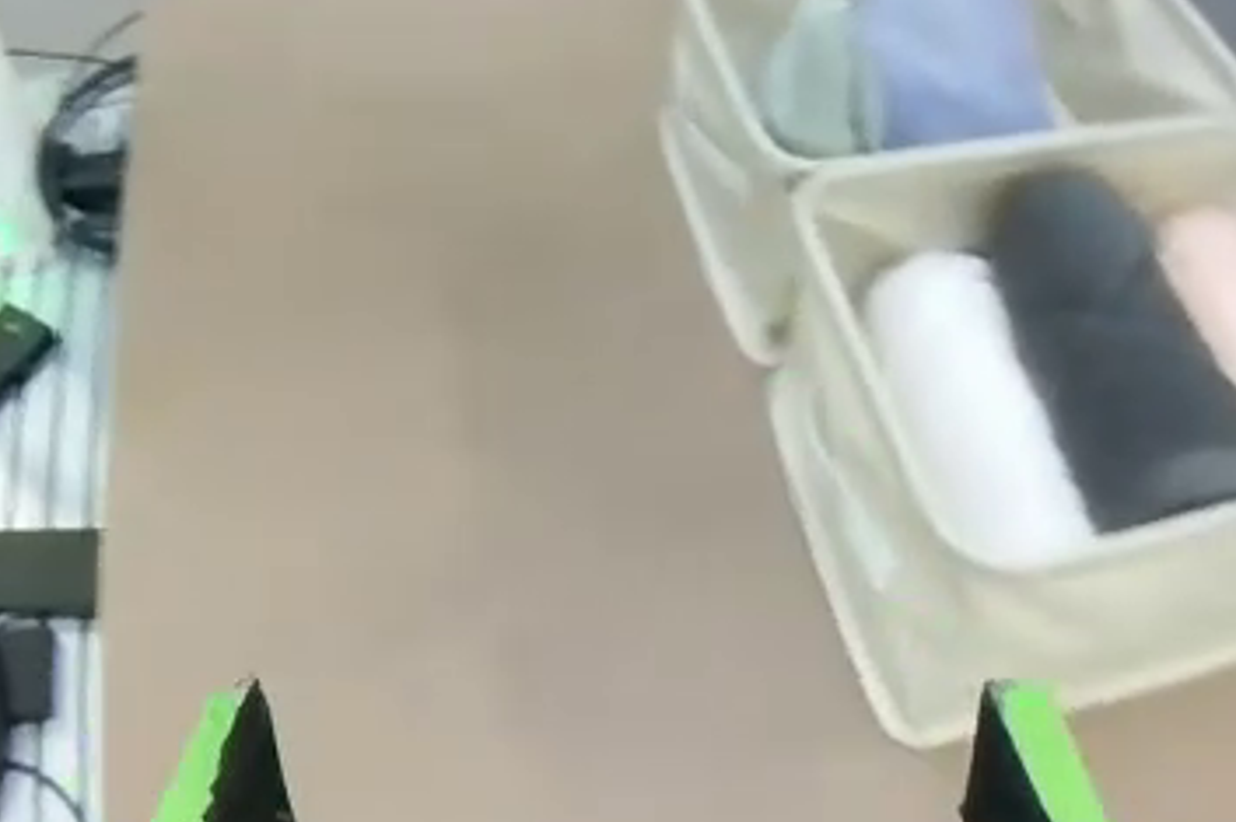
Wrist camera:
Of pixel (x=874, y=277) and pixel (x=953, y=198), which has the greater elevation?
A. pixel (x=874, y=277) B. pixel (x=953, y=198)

B

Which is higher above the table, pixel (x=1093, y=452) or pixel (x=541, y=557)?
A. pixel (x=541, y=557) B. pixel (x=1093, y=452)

B

